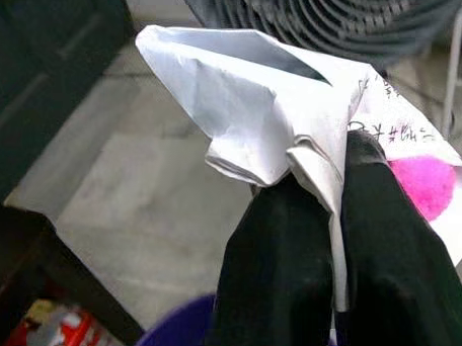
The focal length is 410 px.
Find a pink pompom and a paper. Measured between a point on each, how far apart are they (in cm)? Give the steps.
Pink pompom: at (426, 179), depth ≈ 10.1 cm
Paper: at (276, 104), depth ≈ 7.2 cm
Difference in the image plane ≈ 4.0 cm
Depth difference = 10.1 - 7.2 = 2.9 cm
Straight-line distance = √(difference in the image plane² + depth difference²) = √(4.0² + 2.9²) = 4.9 cm
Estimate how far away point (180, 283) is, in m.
0.83
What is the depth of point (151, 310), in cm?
79.7
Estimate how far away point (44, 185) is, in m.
1.01
